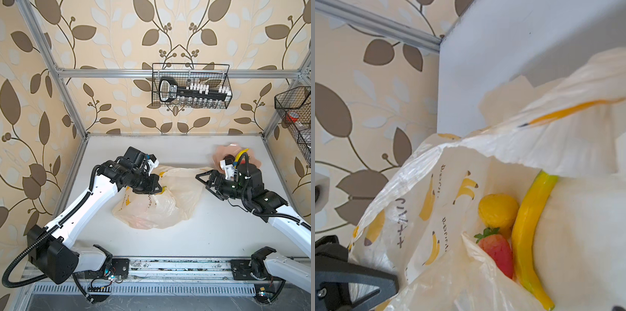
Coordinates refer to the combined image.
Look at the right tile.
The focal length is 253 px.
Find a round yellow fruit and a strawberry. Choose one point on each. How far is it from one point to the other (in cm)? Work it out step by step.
Round yellow fruit: at (497, 210), depth ≈ 39.9 cm
Strawberry: at (498, 251), depth ≈ 37.2 cm
Difference across the image ≈ 5.4 cm
Depth difference = 39.9 - 37.2 = 2.7 cm
Distance = √(difference across the image² + depth difference²) = √(5.4² + 2.7²) = 6.0 cm
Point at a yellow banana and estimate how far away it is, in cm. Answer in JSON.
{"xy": [532, 230], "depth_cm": 37.7}
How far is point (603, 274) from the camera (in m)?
0.286
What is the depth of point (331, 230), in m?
0.675
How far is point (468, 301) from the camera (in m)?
0.217
